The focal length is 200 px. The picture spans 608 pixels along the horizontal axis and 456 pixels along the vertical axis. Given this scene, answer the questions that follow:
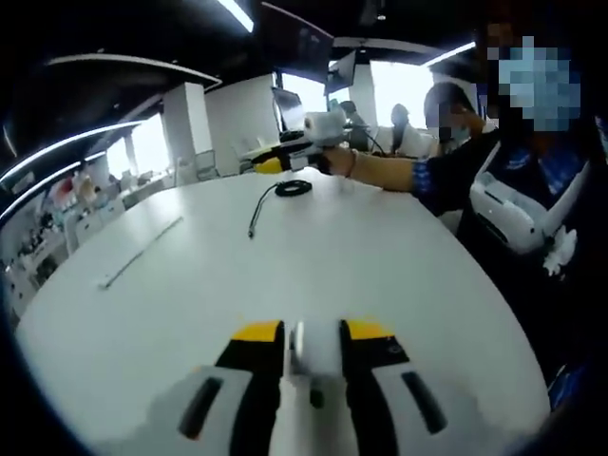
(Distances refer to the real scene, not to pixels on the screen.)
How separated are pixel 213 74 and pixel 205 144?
5.915 ft

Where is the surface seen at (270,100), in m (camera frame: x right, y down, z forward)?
(-0.962, -3.168, 4.221)

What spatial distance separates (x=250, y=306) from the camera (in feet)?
0.618

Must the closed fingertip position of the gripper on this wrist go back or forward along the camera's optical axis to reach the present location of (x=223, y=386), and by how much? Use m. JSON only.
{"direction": "back", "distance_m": 0.075}

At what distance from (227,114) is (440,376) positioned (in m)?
5.774

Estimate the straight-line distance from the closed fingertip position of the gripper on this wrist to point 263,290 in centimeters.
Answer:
9.8

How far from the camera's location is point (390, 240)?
0.263m

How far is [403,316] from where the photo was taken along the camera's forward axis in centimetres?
15.3

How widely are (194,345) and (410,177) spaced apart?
49.1 centimetres

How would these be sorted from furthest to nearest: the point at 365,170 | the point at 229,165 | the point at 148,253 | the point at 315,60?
1. the point at 229,165
2. the point at 315,60
3. the point at 365,170
4. the point at 148,253

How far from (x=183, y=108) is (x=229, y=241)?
15.027ft

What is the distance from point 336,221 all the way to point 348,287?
6.03 inches

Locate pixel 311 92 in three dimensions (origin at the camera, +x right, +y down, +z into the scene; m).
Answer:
(0.051, -3.110, 3.888)

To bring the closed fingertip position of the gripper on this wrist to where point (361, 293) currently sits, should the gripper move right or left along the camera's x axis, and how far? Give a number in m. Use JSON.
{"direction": "right", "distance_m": 0.055}

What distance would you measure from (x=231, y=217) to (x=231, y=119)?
5274mm

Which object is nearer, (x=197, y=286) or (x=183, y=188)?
(x=197, y=286)

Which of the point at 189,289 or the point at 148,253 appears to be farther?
the point at 148,253

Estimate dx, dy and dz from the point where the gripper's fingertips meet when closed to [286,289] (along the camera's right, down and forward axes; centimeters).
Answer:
(-2.2, 1.6, 8.3)

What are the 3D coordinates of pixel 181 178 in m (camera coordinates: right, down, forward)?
(-2.269, -0.883, 3.000)

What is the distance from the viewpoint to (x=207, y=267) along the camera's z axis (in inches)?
10.13

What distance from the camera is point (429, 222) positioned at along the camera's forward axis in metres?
0.291

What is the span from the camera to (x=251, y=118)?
444.1 cm

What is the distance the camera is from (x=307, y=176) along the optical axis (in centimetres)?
66.9

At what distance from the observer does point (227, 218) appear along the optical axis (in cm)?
41.0

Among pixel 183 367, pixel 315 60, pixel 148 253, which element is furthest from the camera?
pixel 315 60

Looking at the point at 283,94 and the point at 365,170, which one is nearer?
the point at 365,170

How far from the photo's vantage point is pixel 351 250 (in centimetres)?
25.6
